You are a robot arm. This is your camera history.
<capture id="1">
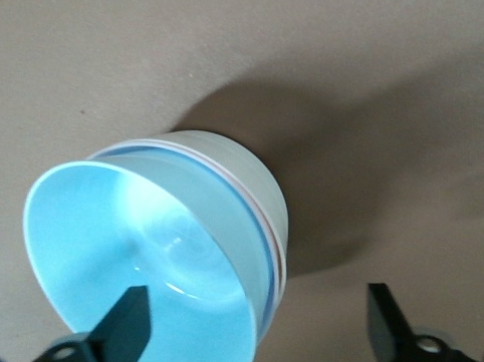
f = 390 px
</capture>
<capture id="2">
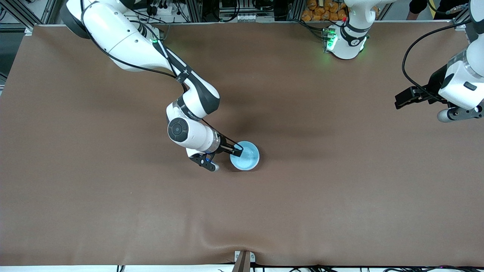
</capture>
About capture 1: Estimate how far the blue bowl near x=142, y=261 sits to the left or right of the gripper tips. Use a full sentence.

To line the gripper up with the blue bowl near x=142, y=261, it needs to move 2.7 in left.

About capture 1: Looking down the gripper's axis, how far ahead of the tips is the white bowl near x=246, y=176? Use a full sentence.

The gripper's remaining advance to be level with the white bowl near x=246, y=176 is 0.7 in.

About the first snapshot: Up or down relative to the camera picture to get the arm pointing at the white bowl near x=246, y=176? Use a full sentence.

To line up on the white bowl near x=246, y=176, the camera view shows the gripper should go up.

